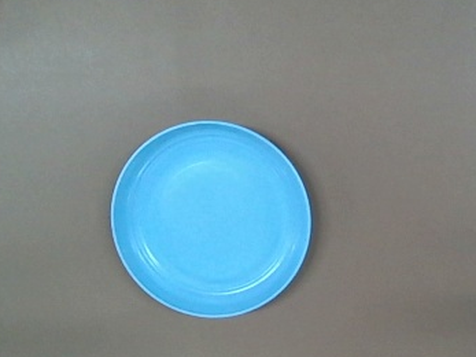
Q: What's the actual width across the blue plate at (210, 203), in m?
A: 0.20
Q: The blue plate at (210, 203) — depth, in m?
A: 0.54
